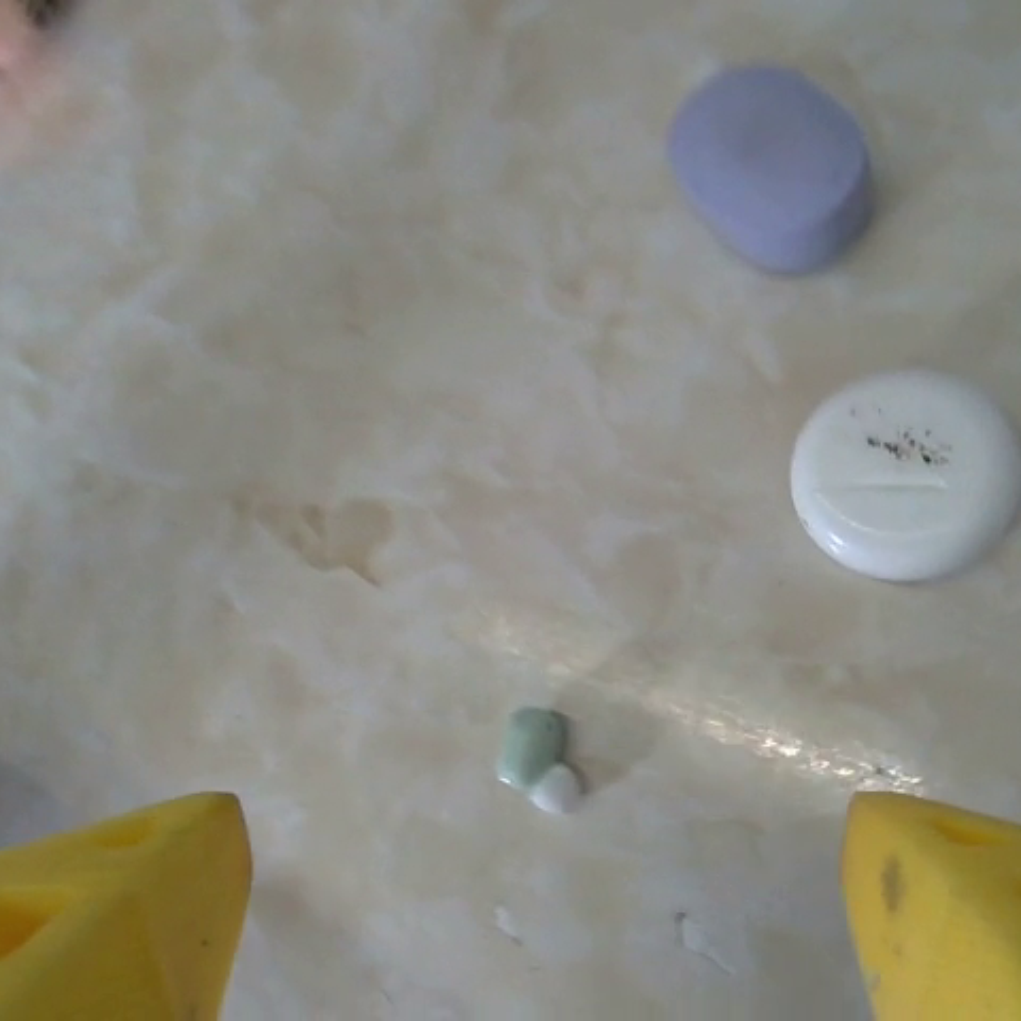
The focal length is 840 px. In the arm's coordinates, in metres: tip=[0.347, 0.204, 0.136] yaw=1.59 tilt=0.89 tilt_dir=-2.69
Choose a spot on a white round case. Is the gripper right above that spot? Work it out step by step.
White round case: pixel (907, 475)
Going straight down, the gripper lands at: (784, 820)
Gap right in the picture ≈ 0.039 m
Gap up in the picture ≈ 0.071 m
Picture right, in the arm's axes = (cos(yaw), sin(yaw)) = (cos(1.59), sin(1.59)) = (-0.019, 1.000)
Picture up, in the arm's axes = (-sin(yaw), cos(yaw)) = (-1.000, -0.019)
Move = gap right × picture right + gap up × picture up = 0.039 × (-0.019, 1.000) + 0.071 × (-1.000, -0.019) = (-0.072, 0.038) m
New position = tip + move = (0.347, 0.204) + (-0.072, 0.038) = (0.275, 0.242) m
Length of the move = √((-0.072)² + 0.038²) = 0.081 m
Lined up (within 0.02 m)? 0.081 ≥ 0.02, so no
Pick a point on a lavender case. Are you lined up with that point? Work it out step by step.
Lavender case: pixel (771, 166)
Going straight down, the gripper lands at: (784, 820)
Gap right in the picture ≈ 0.020 m
Gap up in the picture ≈ 0.156 m
Picture right, in the arm's axes = (cos(yaw), sin(yaw)) = (cos(1.59), sin(1.59)) = (-0.019, 1.000)
Picture up, in the arm's axes = (-sin(yaw), cos(yaw)) = (-1.000, -0.019)
Move = gap right × picture right + gap up × picture up = 0.020 × (-0.019, 1.000) + 0.156 × (-1.000, -0.019) = (-0.156, 0.017) m
New position = tip + move = (0.347, 0.204) + (-0.156, 0.017) = (0.191, 0.221) m
Length of the move = √((-0.156)² + 0.017²) = 0.157 m
Lined up (within 0.02 m)? 0.157 ≥ 0.02, so no
